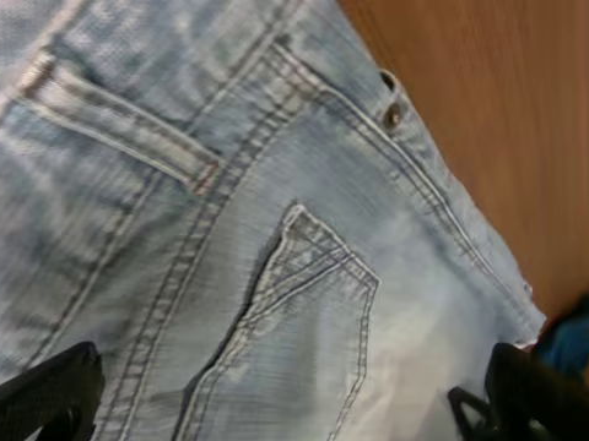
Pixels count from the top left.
Depth-wise, of the surface at [21, 60] and the surface at [169, 325], the nearer is the surface at [21, 60].
The range offset of the surface at [190, 407] beyond the surface at [95, 56] is 2.8 inches.
Between the surface at [211, 380] and the surface at [88, 304], the object deeper in the scene is the surface at [211, 380].
